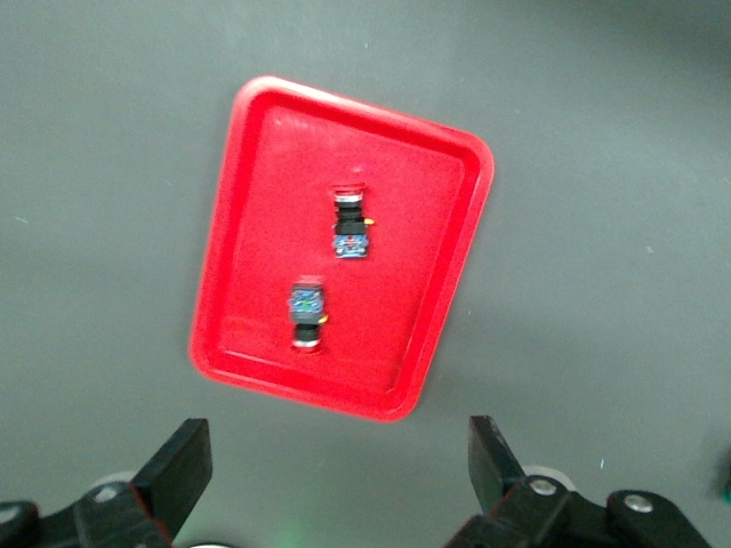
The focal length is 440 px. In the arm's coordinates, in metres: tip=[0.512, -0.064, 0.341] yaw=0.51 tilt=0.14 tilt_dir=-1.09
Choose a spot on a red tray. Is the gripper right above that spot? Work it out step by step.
Red tray: at (300, 142)
Where the gripper would land: (360, 265)
Error right in the picture ≈ -0.059 m
Error up in the picture ≈ 0.134 m
Picture right, in the arm's axes = (cos(yaw), sin(yaw)) = (cos(0.51), sin(0.51)) = (0.873, 0.488)
Picture up, in the arm's axes = (-sin(yaw), cos(yaw)) = (-0.488, 0.873)
Move = error right * picture right + error up * picture up = -0.059 * (0.873, 0.488) + 0.134 * (-0.488, 0.873) = (-0.117, 0.088) m
Target = tip + move = (0.512, -0.064) + (-0.117, 0.088) = (0.395, 0.024) m
Length of the move = sqrt((-0.117)^2 + 0.088^2) = 0.146 m
Lined up (within 0.02 m)? 0.146 >= 0.02, so no
